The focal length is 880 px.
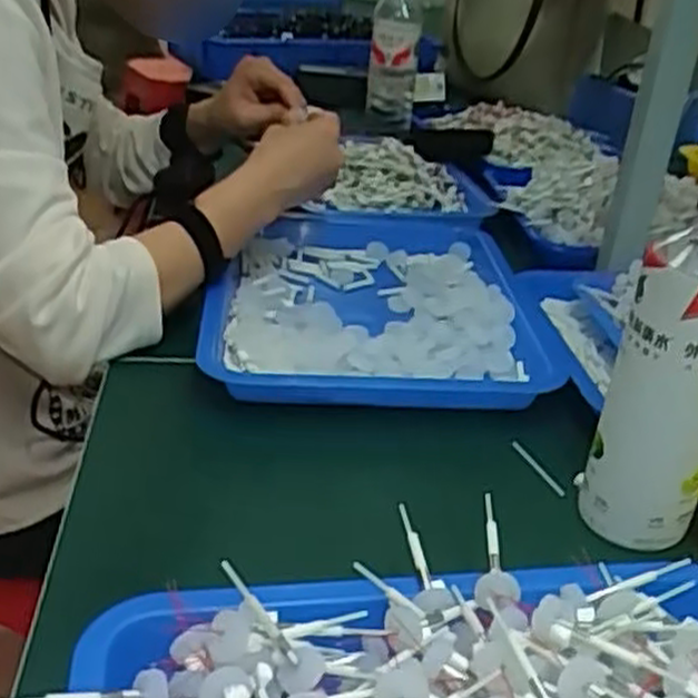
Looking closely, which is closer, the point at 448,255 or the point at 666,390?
the point at 666,390

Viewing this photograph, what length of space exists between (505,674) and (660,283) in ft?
0.699

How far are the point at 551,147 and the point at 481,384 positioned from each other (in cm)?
61.4

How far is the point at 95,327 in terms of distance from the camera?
24.08 inches

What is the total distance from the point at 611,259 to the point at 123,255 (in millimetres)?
463

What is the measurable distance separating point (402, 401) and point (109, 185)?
53.9 cm

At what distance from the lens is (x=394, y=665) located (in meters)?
0.365

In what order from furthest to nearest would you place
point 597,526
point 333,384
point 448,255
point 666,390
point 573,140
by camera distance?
point 573,140, point 448,255, point 333,384, point 597,526, point 666,390

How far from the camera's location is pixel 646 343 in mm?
459

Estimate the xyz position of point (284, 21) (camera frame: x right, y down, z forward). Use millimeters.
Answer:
(-114, -585, 1629)

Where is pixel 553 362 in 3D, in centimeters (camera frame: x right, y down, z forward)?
(15.2, 1.0, 64.5)

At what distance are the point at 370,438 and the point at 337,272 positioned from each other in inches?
9.81

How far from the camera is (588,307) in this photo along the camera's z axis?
758 millimetres

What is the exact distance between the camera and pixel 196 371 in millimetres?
633

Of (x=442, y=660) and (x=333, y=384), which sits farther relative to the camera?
(x=333, y=384)

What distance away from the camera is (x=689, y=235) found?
454 mm

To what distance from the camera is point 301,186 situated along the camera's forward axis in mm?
733

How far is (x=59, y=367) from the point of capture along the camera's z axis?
2.061 feet

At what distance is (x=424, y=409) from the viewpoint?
0.624 m

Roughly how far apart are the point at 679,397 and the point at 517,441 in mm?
157

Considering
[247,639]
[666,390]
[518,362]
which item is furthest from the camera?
[518,362]

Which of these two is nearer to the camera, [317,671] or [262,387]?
[317,671]

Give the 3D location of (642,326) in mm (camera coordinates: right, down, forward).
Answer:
(155, -12, 458)
